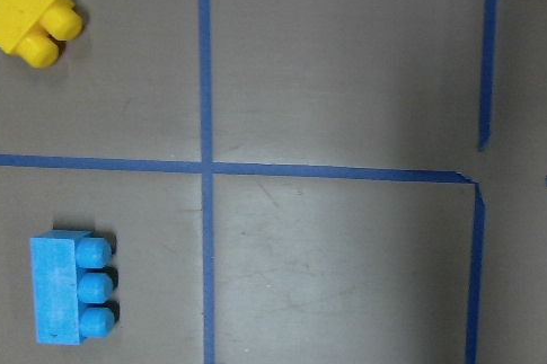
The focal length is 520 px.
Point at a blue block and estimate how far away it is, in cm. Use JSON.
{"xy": [64, 256], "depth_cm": 44.4}
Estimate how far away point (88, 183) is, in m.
0.466
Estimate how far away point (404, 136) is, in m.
0.455
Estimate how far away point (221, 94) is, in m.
0.452
